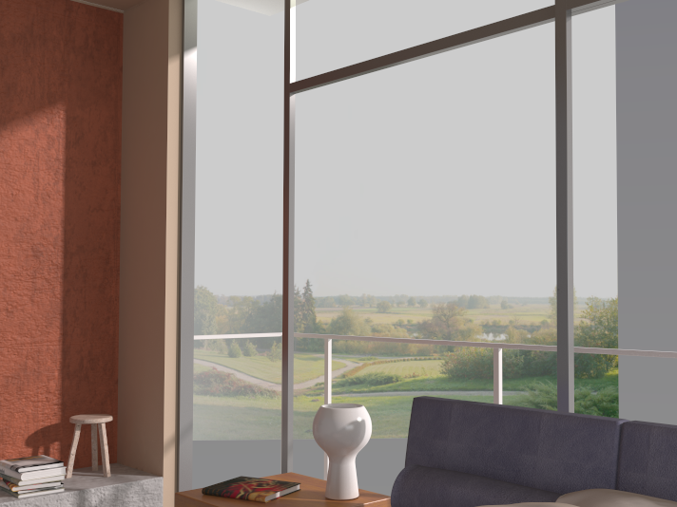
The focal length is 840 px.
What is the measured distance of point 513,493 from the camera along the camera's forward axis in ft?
7.99

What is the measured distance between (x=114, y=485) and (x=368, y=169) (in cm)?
1784

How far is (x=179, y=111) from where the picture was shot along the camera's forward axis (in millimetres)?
5110

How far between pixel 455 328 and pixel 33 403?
1762 centimetres

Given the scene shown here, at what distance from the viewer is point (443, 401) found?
9.55ft

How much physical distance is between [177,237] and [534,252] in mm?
18107

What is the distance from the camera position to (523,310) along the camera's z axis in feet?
72.2

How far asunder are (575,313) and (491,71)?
683cm

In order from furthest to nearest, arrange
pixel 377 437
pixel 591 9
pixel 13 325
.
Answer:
1. pixel 377 437
2. pixel 13 325
3. pixel 591 9

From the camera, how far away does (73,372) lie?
523 cm

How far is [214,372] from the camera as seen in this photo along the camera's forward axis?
2178 cm

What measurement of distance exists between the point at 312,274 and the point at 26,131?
16.9 m

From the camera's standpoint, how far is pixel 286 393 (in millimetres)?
4316

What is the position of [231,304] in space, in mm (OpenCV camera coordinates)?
(-2741, 1311, 21884)

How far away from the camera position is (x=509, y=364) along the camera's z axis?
21934mm

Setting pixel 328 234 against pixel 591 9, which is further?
pixel 328 234

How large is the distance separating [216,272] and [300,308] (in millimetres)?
2361

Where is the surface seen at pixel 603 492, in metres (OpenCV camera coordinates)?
(0.72, 0.65, 2.23)

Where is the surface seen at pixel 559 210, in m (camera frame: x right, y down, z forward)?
(0.81, -0.16, 3.06)

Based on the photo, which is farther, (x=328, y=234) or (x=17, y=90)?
(x=328, y=234)

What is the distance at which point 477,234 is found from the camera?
72.5ft

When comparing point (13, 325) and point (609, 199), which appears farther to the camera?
point (609, 199)

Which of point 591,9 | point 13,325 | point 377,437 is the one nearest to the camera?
point 591,9
